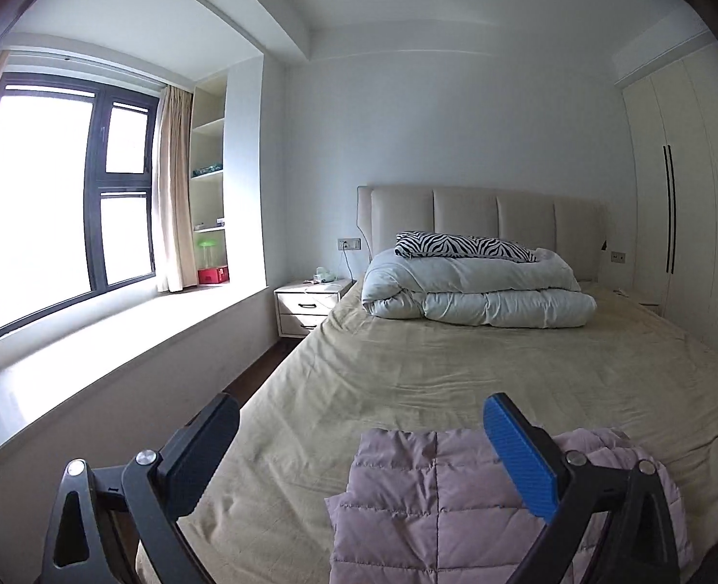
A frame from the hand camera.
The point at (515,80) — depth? 159.4cm.
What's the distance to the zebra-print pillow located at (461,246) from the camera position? Looks like 109.8cm.
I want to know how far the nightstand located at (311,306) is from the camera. 184.4cm from the camera.
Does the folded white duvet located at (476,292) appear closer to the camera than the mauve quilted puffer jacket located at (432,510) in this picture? No
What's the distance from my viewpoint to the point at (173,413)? Looks like 100.1cm.
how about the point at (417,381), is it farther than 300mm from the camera Yes
